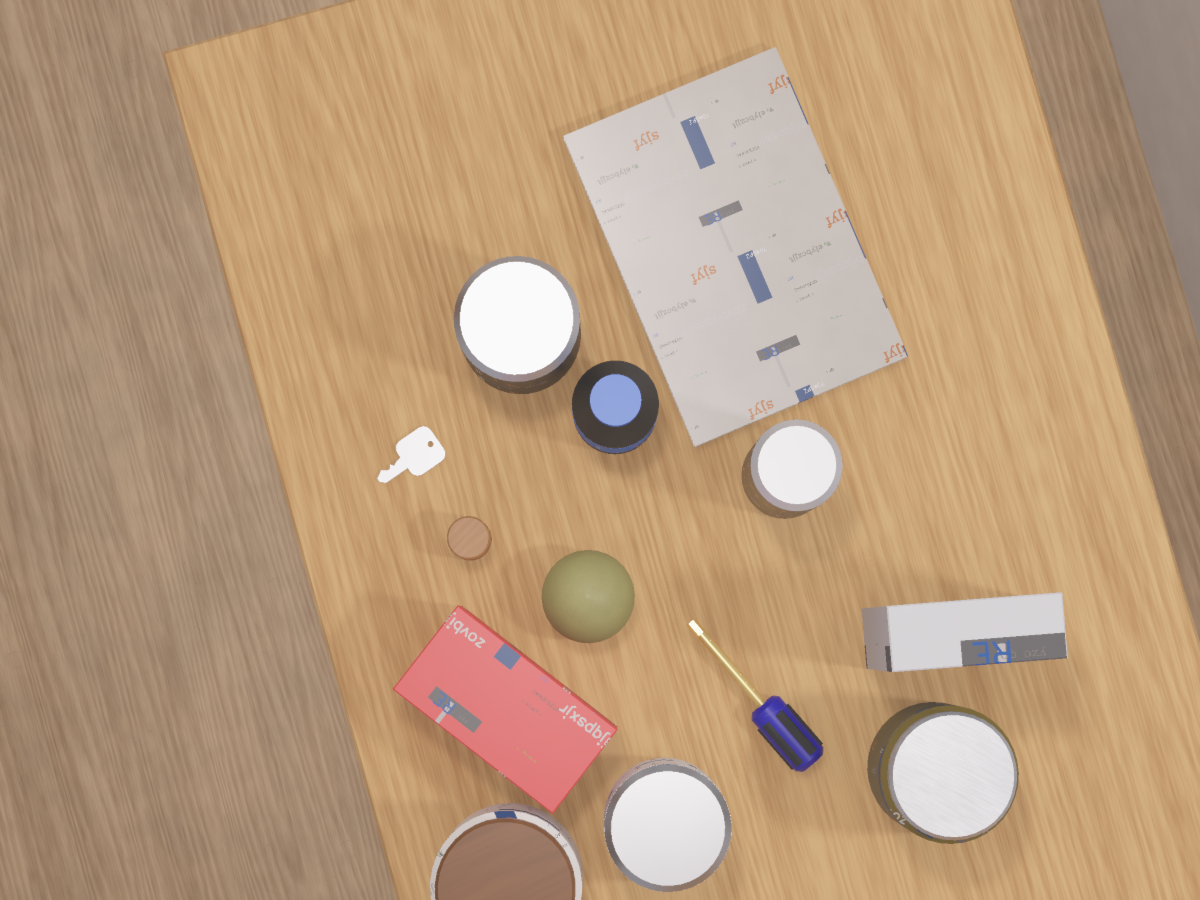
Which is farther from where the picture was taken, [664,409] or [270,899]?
[270,899]

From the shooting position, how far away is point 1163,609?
2.044m

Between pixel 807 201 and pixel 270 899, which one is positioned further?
pixel 270 899

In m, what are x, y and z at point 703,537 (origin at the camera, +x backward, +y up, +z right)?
(-2.047, -0.054, 0.064)

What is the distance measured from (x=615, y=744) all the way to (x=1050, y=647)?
0.309 metres

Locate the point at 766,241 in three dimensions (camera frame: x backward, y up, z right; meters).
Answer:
(-2.044, 0.128, 0.102)

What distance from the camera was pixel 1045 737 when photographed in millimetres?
2040

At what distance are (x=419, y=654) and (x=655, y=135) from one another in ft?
1.161

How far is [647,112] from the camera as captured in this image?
2.048 meters

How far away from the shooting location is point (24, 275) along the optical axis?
273.8cm

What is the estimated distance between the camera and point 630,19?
2064 mm

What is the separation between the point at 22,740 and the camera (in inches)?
106.97

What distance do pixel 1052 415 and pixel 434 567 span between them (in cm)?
39.2

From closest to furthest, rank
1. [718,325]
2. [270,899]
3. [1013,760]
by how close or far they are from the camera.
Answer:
[1013,760] < [718,325] < [270,899]

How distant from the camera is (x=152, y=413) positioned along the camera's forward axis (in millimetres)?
2732

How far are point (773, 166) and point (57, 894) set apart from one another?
3.330 ft

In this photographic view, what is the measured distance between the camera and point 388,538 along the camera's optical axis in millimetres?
2047
